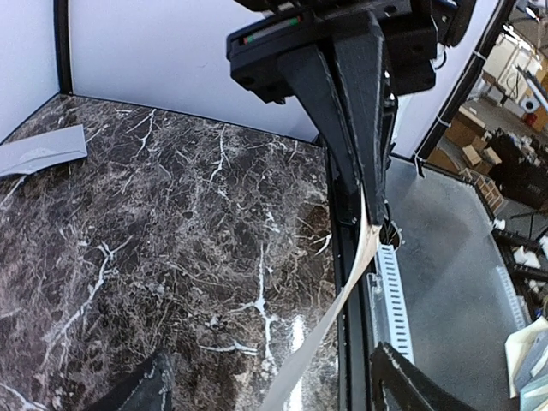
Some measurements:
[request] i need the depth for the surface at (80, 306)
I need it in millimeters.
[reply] 305 millimeters.
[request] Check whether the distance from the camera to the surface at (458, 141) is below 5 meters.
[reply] Yes.
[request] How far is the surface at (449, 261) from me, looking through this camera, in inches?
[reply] 21 inches.
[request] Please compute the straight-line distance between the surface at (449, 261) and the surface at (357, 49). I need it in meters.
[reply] 0.57 meters.
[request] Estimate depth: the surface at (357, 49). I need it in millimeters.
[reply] 101 millimeters.
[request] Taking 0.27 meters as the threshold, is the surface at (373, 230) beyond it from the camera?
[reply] No.
